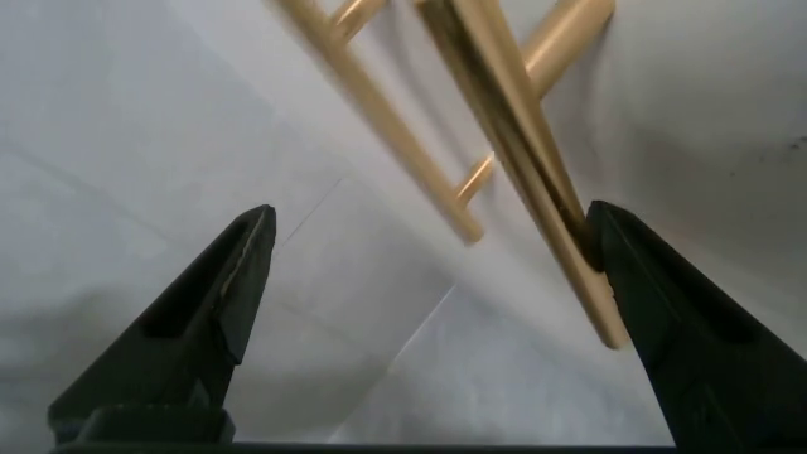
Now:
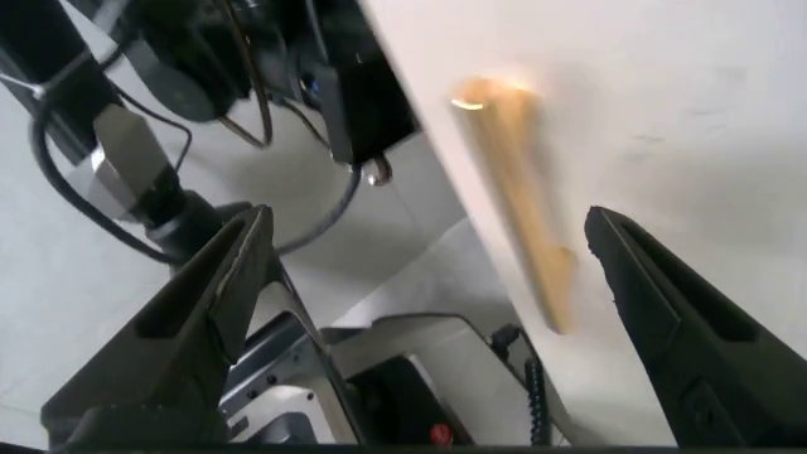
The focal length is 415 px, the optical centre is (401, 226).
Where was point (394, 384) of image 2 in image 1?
out of view
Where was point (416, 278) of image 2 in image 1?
[379, 409]
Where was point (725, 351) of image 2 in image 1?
on the gripper
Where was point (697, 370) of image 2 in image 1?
on the gripper
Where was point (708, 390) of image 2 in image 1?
on the gripper
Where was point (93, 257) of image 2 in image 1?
out of view
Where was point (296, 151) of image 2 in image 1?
hidden
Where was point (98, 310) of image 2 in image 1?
out of view
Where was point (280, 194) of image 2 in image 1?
hidden
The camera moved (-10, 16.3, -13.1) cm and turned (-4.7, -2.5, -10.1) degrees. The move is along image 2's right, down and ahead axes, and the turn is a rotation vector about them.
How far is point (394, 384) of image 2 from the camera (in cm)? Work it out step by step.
Match in image 1: out of view, so can't triangulate
Depth by eye ≈ 58.8 cm
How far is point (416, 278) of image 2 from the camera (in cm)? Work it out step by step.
Match in image 1: (379, 409)
Lens distortion: small
Corrected for the turn = (379, 409) rotated by (4.7, 2.5, 10.1) degrees = (370, 365)
Parallax in y = 365 − 278 = 87 px
Pixels from centre = 365 − 226 = 139 px
Depth = (focal length × move down − pixels from centre × move ahead) / parallax = (415 × 16.3 − 139 × (-13.1)) / 87 = (6764.5 − (-1820.9)) / 87 = 8585.4 / 87 = 98.7 cm
